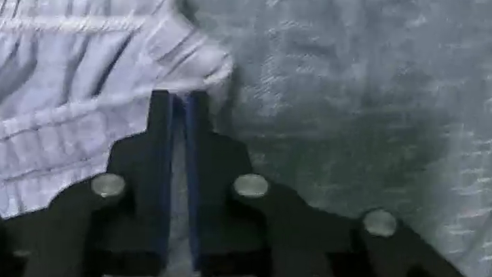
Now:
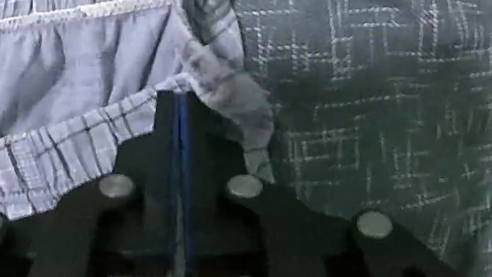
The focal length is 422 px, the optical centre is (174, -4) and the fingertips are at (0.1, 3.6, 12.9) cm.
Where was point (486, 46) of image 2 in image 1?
[407, 103]
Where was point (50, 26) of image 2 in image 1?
[30, 32]
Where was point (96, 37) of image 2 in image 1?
[66, 47]
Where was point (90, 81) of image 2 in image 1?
[54, 84]
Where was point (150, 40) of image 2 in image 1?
[110, 57]
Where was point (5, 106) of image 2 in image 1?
out of view
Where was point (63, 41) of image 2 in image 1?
[38, 46]
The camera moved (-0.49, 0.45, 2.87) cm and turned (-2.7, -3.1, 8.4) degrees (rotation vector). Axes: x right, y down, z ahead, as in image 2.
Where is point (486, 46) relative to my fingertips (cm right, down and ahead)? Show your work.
Match in image 1: (407, 103)
Lens distortion: too large to triangulate
Estimated depth ≈ 14.0 cm
Right of the camera ≈ 13.0 cm
Down from the camera ≈ 2.1 cm
From the fingertips = (right, down, depth) − fingertips = (13.0, 2.1, 14.0) − (0.1, 3.6, 12.9) = (12.9, -1.5, 1.1) cm
Between the fingers? no
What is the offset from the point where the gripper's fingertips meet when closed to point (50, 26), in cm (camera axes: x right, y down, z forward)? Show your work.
Match in image 1: (30, 32)
Lens distortion: too large to triangulate
Estimated depth ≈ 15.4 cm
Right of the camera ≈ -4.7 cm
Down from the camera ≈ 1.1 cm
From the fingertips = (right, down, depth) − fingertips = (-4.7, 1.1, 15.4) − (0.1, 3.6, 12.9) = (-4.8, -2.5, 2.5) cm
Between the fingers? no
